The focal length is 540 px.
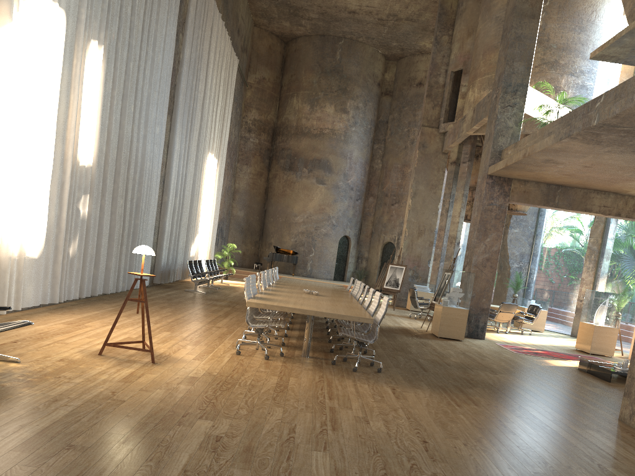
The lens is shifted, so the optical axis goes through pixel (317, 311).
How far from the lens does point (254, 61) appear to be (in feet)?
84.1

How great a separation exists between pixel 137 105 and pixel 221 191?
10.6 m

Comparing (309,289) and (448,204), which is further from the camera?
(448,204)

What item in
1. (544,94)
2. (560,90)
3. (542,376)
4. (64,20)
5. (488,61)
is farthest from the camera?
(488,61)

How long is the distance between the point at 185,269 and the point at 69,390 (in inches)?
522

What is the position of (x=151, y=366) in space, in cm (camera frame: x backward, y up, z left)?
(-593, -60, 181)

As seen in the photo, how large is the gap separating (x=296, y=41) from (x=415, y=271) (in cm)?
1372

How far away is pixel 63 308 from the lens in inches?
355

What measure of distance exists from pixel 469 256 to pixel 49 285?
9179 millimetres

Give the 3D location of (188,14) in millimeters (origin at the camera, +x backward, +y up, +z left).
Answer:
(-14224, 7758, 3359)

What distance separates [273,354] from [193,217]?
36.9 ft

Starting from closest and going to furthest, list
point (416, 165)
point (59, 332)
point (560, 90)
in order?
point (59, 332)
point (560, 90)
point (416, 165)

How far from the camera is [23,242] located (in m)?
7.62

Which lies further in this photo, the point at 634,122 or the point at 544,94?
the point at 544,94

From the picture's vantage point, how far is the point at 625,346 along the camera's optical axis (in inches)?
1181

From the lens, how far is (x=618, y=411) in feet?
23.0

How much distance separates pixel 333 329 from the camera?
10.2 metres

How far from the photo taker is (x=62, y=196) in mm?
8673

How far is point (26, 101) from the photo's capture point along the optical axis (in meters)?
7.31

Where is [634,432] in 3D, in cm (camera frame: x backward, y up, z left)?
(-604, -134, -352)

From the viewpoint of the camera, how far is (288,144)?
26.3 meters

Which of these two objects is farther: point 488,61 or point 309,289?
point 488,61

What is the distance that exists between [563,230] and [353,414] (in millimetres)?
33017
